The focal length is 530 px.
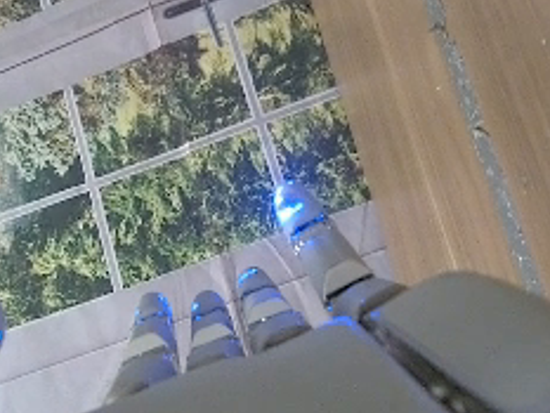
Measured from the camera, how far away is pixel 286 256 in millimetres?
566

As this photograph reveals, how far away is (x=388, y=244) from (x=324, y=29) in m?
0.219

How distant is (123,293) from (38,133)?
0.203 meters

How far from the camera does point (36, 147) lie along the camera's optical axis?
0.580 m

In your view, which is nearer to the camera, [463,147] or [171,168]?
[463,147]

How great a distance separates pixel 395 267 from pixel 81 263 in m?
0.330

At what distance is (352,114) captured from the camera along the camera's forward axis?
0.567 meters

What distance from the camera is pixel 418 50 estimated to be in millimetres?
364

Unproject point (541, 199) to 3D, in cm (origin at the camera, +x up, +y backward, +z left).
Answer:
(0.2, -27.5, -12.3)

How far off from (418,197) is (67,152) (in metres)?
0.380

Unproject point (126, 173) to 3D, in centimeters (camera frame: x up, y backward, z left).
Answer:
(3.4, -57.7, 16.9)

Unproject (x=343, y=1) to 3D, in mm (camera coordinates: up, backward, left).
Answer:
(167, -497, -56)

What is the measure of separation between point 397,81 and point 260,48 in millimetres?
232

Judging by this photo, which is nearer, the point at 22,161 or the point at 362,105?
the point at 362,105

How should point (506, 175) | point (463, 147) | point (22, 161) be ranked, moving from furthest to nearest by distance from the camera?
point (22, 161)
point (463, 147)
point (506, 175)

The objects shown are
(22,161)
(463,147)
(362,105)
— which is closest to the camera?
(463,147)

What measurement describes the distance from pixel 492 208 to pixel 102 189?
40.1cm

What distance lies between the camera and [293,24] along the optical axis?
2.013ft

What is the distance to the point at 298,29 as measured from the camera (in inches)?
24.12

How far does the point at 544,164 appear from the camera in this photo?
26.6cm

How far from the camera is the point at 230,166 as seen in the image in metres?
0.582

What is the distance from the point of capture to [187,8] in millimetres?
614

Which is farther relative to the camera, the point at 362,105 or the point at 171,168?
the point at 171,168
